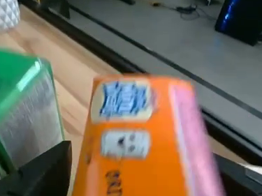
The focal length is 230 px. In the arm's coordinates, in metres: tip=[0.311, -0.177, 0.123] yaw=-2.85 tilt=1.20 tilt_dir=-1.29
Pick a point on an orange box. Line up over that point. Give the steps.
Orange box: pixel (153, 160)
Spot straight below the gripper: (128, 149)
Error right in the image: about 0.003 m
Error up in the image: about -0.029 m
Image right, in the arm's axes = (cos(yaw), sin(yaw)) = (cos(-2.85), sin(-2.85)) = (-0.958, -0.287)
Image up, in the arm's axes = (-sin(yaw), cos(yaw)) = (0.287, -0.958)
Move = error right * image right + error up * image up = 0.003 * (-0.958, -0.287) + (-0.029) * (0.287, -0.958) = (-0.011, 0.027) m
Goal = tip + move = (0.311, -0.177) + (-0.011, 0.027) = (0.300, -0.150) m
Length of the move = sqrt((-0.011)^2 + 0.027^2) = 0.029 m
Lined up before moving (within 0.02 m)? 0.029 >= 0.02, so no
